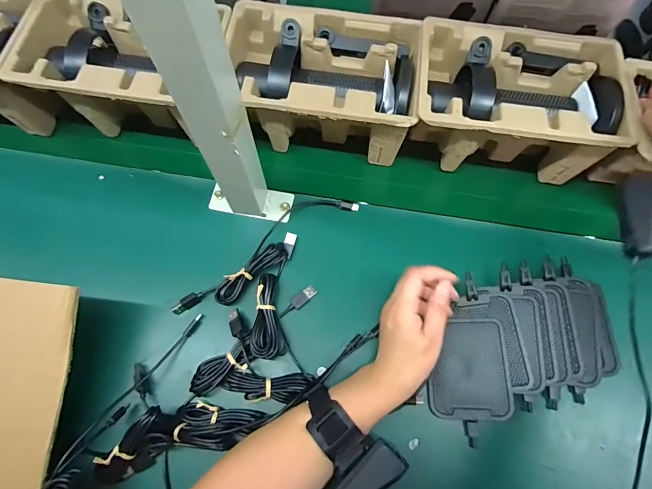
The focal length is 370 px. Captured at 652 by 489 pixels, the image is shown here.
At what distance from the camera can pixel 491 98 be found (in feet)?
1.330

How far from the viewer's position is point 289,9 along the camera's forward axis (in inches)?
17.14

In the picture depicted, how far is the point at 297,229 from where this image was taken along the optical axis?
448 mm

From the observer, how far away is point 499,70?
1.407 ft

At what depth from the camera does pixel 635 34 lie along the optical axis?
507 mm

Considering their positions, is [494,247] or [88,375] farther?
[494,247]

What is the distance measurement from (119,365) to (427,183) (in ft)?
1.468

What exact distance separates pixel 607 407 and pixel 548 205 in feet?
0.818

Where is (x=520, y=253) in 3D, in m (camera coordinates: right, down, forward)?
(0.232, 0.011, 0.447)

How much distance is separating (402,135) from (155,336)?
0.370m

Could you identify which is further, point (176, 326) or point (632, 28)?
point (632, 28)

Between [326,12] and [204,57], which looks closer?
[204,57]

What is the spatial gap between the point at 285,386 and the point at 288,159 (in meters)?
0.294

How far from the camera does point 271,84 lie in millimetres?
413

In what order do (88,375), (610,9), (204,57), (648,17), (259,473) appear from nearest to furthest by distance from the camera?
(204,57) → (259,473) → (88,375) → (610,9) → (648,17)

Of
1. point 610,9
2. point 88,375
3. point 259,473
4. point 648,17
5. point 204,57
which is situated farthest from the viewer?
point 648,17

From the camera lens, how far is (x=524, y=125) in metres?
0.382

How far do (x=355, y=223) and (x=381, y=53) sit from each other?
197 mm

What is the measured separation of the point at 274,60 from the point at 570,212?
41.9 cm

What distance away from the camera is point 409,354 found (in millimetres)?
328

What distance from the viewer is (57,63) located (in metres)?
0.418

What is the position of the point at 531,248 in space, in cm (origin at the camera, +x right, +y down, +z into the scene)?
(24.6, 0.5, 44.9)

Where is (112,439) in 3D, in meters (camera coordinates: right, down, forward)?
(-0.210, 0.191, 0.368)
